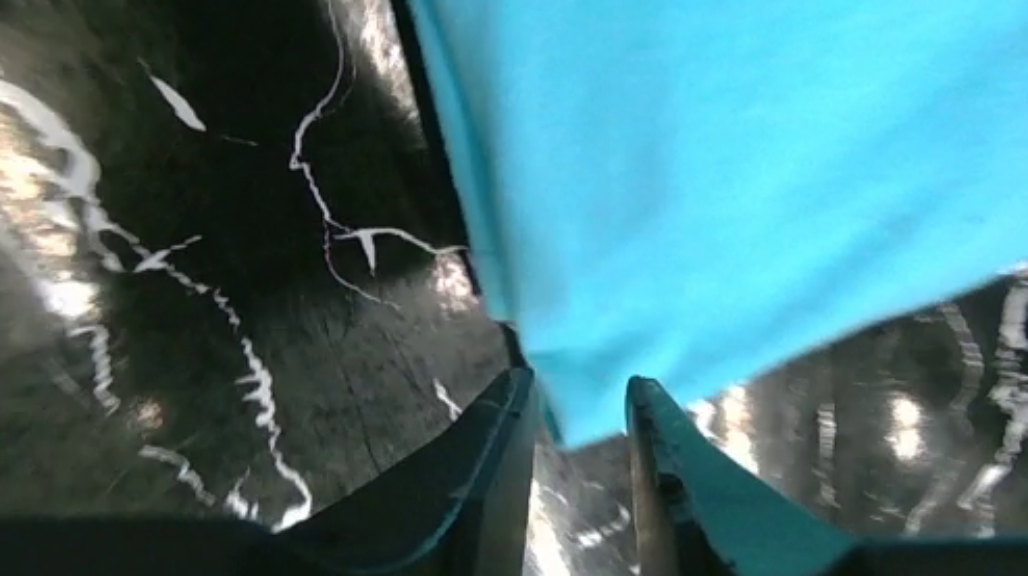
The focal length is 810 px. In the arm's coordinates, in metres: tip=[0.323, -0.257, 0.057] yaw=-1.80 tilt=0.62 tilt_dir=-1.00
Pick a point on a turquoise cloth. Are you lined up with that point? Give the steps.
Turquoise cloth: at (816, 50)
Where the gripper would land if lowered straight down: (536, 342)
Error right in the picture ≈ 0.052 m
Error up in the picture ≈ 0.057 m
Picture right, in the arm's axes = (cos(yaw), sin(yaw)) = (cos(-1.80), sin(-1.80)) = (-0.227, -0.974)
Picture up, in the arm's axes = (-sin(yaw), cos(yaw)) = (0.974, -0.227)
Move = error right × picture right + error up × picture up = 0.052 × (-0.227, -0.974) + 0.057 × (0.974, -0.227) = (0.044, -0.064) m
New position = tip + move = (0.323, -0.257) + (0.044, -0.064) = (0.367, -0.321) m
Distance to move = √(0.044² + (-0.064)²) = 0.078 m
Lined up (within 0.02 m)? 0.078 ≥ 0.02, so no
